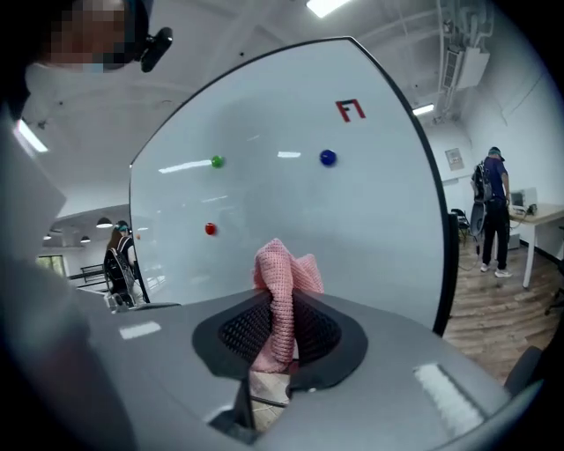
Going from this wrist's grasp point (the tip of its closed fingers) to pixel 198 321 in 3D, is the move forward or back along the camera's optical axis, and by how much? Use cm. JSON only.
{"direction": "back", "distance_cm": 5.9}

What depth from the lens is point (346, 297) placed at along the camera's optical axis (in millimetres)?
242

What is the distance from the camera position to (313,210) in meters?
0.254

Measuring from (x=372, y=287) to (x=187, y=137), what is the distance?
25.87 inches

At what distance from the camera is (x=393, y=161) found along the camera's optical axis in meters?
0.205

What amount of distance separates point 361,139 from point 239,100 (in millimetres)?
332

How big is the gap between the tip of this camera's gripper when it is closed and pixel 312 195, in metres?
0.192

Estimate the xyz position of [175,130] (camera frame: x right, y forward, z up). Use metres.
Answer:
(-0.399, 0.361, 0.344)

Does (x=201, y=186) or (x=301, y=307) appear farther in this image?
(x=201, y=186)

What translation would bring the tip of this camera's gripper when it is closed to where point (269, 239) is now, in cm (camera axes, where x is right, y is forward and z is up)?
(-2.1, 17.4, 1.8)

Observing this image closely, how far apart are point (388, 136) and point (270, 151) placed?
0.833 feet

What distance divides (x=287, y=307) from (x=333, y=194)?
0.213 metres

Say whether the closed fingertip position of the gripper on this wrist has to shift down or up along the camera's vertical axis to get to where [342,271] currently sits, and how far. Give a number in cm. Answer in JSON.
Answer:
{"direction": "down", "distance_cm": 4.5}

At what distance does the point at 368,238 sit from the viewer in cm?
22.8

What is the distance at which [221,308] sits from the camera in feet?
0.208

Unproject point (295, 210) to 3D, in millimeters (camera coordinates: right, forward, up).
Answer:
(26, 263, 25)

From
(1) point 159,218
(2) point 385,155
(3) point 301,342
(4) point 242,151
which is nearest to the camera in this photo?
(3) point 301,342

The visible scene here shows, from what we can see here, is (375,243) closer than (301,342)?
No

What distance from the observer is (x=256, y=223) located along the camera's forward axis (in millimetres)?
288

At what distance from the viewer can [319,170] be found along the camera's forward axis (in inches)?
9.68

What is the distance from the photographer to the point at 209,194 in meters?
0.321

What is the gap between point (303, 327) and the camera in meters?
0.082

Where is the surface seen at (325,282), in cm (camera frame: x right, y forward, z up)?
(8.9, 25.3, -12.3)

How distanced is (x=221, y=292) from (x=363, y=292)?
0.355m

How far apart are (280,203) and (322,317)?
226mm

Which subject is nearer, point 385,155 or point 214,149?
point 385,155

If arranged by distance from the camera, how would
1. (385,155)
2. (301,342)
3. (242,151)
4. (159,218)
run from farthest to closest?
1. (159,218)
2. (242,151)
3. (385,155)
4. (301,342)
